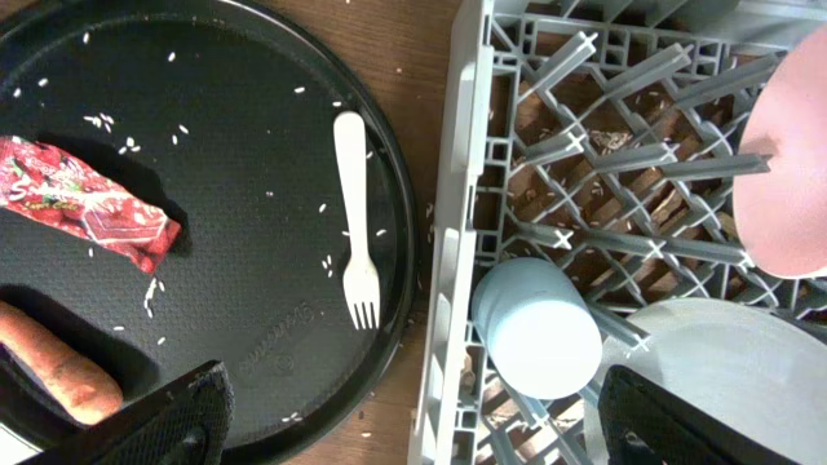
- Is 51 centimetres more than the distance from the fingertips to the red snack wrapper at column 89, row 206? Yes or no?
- yes
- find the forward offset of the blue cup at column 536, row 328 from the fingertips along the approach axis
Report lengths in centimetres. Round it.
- 11 centimetres
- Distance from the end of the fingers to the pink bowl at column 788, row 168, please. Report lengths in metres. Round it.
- 0.25 metres
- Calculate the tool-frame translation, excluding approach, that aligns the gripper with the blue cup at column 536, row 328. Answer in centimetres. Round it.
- right by 7 centimetres; down by 7 centimetres
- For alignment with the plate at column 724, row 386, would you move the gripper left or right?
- right
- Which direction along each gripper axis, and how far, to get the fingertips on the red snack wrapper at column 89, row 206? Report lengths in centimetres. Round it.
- left by 23 centimetres; down by 4 centimetres; forward by 21 centimetres
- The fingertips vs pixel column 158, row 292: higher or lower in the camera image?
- lower
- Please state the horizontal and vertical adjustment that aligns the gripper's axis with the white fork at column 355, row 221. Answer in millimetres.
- left by 41 millimetres; down by 50 millimetres
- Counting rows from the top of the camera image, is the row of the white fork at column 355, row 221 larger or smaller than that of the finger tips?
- smaller
